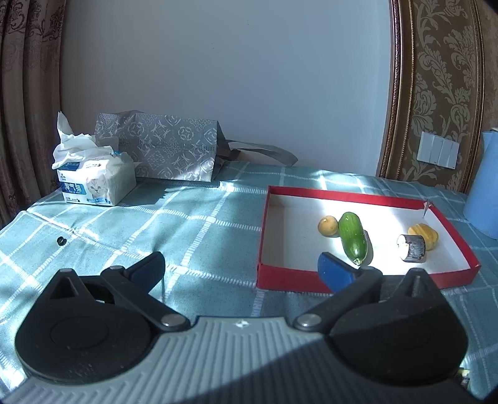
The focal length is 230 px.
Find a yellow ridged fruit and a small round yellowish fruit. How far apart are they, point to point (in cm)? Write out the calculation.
Yellow ridged fruit: at (420, 229), depth: about 27.3 cm
Small round yellowish fruit: at (327, 225), depth: about 28.9 cm
Difference in the image plane: about 16.0 cm
Depth difference = 28.9 - 27.3 = 1.6 cm
Total distance = sqrt(difference in the image plane^2 + depth difference^2) = sqrt(16.0^2 + 1.6^2) = 16.1 cm
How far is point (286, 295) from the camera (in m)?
0.215
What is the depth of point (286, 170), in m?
0.520
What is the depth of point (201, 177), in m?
0.419
